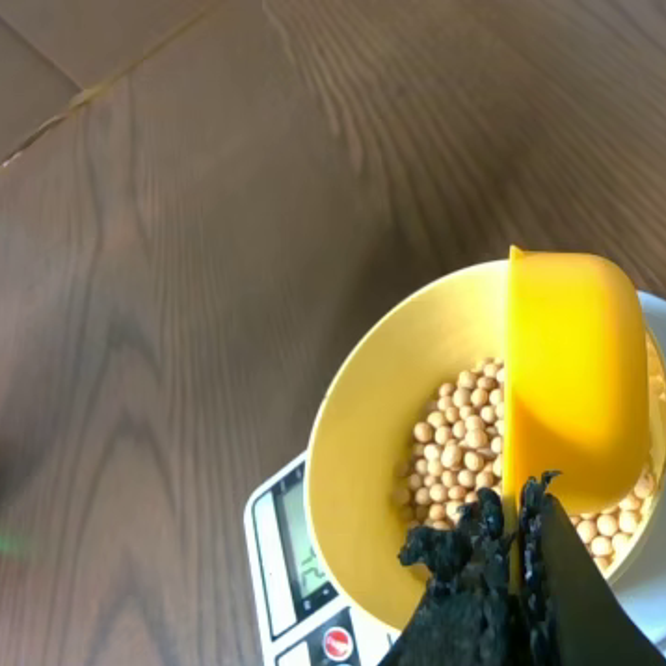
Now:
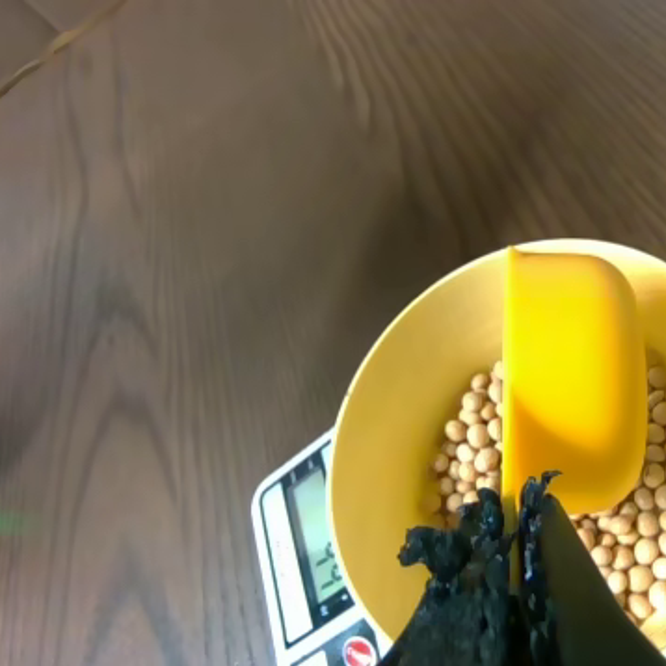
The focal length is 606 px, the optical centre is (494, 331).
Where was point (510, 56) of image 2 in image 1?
[489, 105]
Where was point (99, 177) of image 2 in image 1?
[113, 220]
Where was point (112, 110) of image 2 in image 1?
[127, 159]
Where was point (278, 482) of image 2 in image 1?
[268, 491]
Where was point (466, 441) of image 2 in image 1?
[433, 441]
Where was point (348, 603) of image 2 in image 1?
[329, 596]
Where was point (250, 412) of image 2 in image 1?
[246, 430]
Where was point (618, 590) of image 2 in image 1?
hidden
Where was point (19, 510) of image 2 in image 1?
[28, 528]
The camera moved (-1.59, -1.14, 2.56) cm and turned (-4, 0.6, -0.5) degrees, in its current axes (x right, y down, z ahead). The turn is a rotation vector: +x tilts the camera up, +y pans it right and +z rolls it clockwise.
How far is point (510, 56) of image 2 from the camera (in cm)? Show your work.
Match in image 1: (489, 105)
Lens distortion: small
With the camera's turn undone = (489, 105) rotated by (4, -0.6, 0.5) degrees = (485, 55)
Shift in x = 485 − 510 = -25 px
Pixels from centre = 485 − 494 = -9 px
Depth = (focal length × move right − pixels from centre × move ahead) / shift = (606 × (-1.59) − (-9) × 2.56) / (-25) = (-963.54 − (-23.04)) / (-25) = -940.5 / (-25) = 37.6 cm
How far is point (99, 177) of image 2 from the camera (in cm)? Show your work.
Match in image 1: (113, 220)
Lens distortion: small
With the camera's turn undone = (113, 220) rotated by (4, -0.6, 0.5) degrees = (99, 171)
Shift in y = 171 − 177 = -6 px, too small to triangulate
Depth ≈ 51.4 cm
